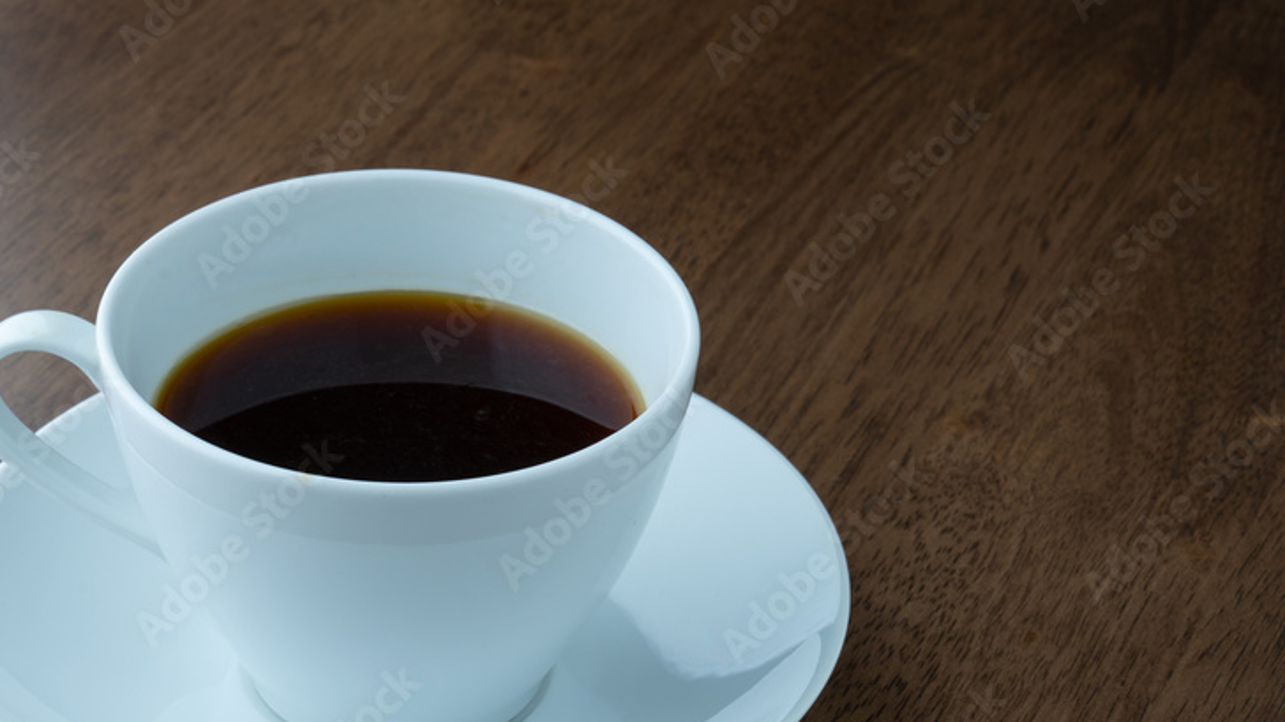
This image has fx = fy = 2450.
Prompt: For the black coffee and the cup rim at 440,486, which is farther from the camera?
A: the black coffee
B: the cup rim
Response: A

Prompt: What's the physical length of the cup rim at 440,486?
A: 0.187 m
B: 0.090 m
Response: B

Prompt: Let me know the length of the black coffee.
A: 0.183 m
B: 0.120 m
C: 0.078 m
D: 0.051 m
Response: C

